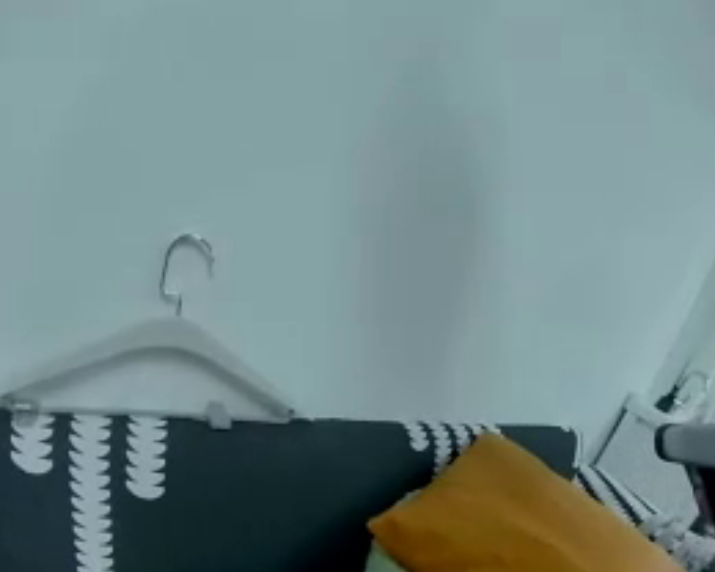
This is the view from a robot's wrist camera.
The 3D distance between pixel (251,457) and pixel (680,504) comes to 1.465 metres.
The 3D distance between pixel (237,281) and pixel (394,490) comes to 0.413 metres.
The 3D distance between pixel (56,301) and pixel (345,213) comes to 0.334 metres.
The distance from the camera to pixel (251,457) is 0.509 metres.
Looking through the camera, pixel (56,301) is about 0.402 metres away.
